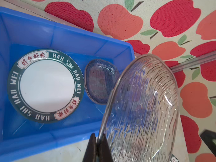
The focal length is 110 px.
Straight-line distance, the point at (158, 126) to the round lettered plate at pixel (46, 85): 25.6 centimeters.
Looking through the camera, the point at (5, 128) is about 20.2 centimeters away.
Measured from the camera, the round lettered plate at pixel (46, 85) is 25.8 centimeters away.
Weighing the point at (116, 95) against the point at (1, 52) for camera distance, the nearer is the point at (116, 95).
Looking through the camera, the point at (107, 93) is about 36.0 centimeters away.
